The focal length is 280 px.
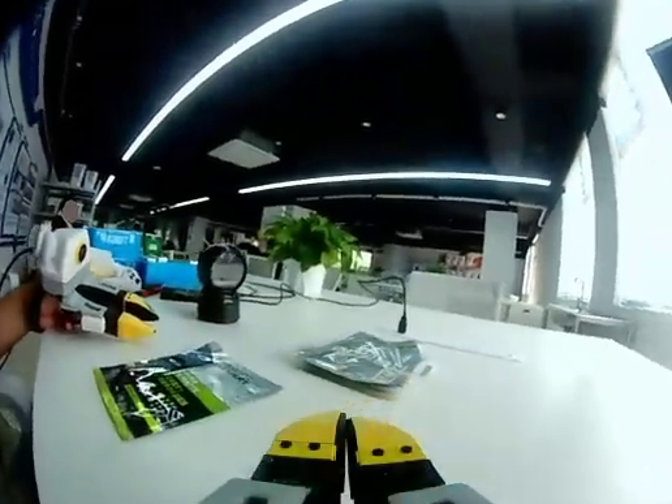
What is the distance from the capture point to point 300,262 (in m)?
0.991

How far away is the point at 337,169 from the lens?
14.712ft

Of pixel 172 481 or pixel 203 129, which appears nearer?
pixel 172 481

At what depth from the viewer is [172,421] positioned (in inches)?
5.50

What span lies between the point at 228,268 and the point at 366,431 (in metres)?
0.430

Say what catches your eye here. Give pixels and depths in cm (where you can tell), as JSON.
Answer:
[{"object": "potted plant", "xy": [309, 244], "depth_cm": 98.0}, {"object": "scanner", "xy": [222, 285], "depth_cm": 44.9}, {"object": "cable", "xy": [401, 327]}, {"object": "table", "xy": [550, 417], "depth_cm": 17.5}, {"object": "green packet", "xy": [179, 383], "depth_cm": 19.0}]

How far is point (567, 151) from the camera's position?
2.364 meters

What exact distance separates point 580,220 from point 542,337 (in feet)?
9.254

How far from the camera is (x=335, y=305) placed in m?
0.843

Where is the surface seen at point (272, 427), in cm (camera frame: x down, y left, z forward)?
(12.5, 4.8, 16.6)

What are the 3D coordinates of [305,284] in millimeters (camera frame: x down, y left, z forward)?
(121, 115, 1030)

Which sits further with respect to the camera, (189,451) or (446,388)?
(446,388)

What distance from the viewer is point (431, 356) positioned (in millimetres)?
401

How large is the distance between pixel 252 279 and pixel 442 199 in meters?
4.146

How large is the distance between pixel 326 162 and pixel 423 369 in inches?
170.58

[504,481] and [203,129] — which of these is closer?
[504,481]

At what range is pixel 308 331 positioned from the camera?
47.8cm

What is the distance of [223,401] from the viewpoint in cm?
18.7
